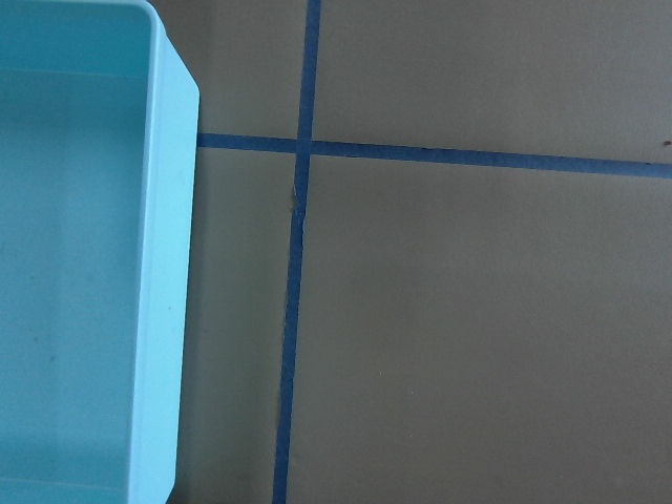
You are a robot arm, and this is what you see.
distance from camera to the point at 591,214: 0.35 metres
measured distance the point at 258,387 to the point at 466,34: 0.30 metres
3D dist the point at 4,250 to the point at 579,329: 0.42 metres
the point at 258,387 range from camera: 0.36 metres
the point at 579,329 distance to camera: 0.36 metres
the point at 4,250 depth estimate: 0.35 metres
